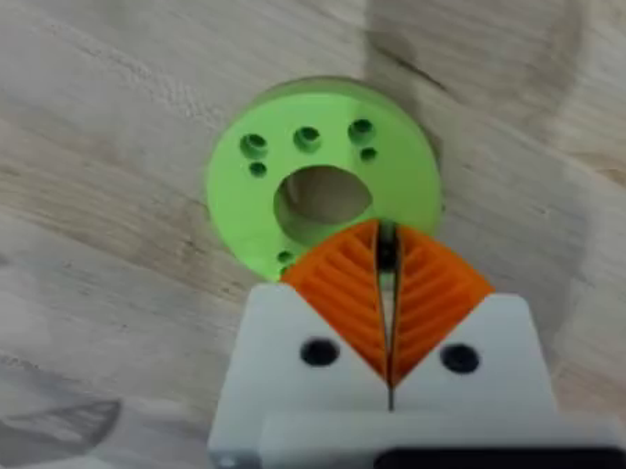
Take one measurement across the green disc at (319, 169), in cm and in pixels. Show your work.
Actual span ≈ 9.2 cm
Opposite edges: (209, 203), (425, 137)
Span in pixels = √((425 - 209)² + (203 - 137)²) = 226 px
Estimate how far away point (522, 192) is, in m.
0.212
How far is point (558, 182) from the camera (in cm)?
20.9
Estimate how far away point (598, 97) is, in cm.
19.0
